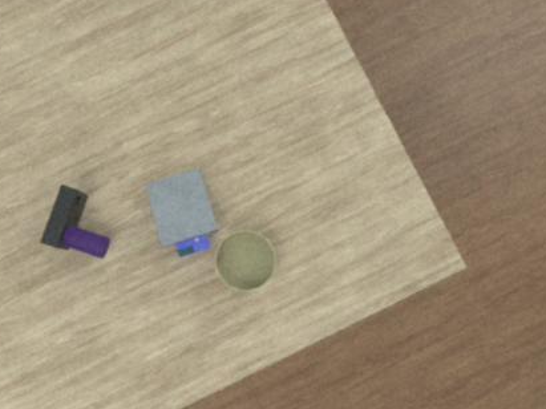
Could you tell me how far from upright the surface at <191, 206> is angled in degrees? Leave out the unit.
72
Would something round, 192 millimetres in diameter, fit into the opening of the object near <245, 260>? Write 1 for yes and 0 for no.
0
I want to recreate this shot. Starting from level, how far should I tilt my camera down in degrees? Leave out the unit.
82
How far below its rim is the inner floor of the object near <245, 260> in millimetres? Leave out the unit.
37
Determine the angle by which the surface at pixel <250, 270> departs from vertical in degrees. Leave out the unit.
90
